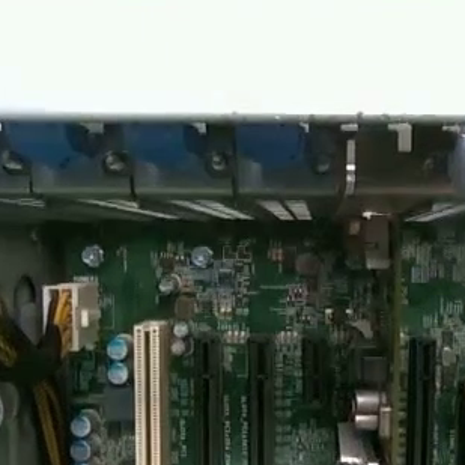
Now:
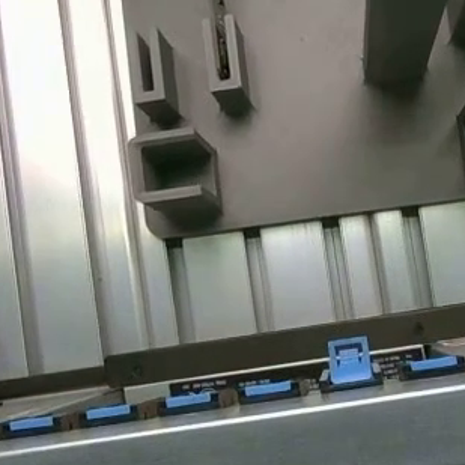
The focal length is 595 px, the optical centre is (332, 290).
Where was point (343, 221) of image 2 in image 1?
hidden
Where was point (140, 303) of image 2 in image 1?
hidden
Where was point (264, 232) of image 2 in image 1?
hidden
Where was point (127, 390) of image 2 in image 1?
hidden
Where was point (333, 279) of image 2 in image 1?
hidden
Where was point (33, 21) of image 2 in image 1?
out of view
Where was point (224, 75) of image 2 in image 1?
out of view
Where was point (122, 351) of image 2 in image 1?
hidden
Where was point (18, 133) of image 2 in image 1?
out of view
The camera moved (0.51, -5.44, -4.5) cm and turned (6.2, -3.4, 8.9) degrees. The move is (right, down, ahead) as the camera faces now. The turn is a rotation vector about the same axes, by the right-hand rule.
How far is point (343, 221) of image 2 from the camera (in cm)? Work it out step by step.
In image 1: hidden, so can't triangulate
Depth by eye ≈ 29.6 cm
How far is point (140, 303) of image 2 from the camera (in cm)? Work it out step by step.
In image 1: hidden, so can't triangulate
Depth by eye ≈ 29.7 cm
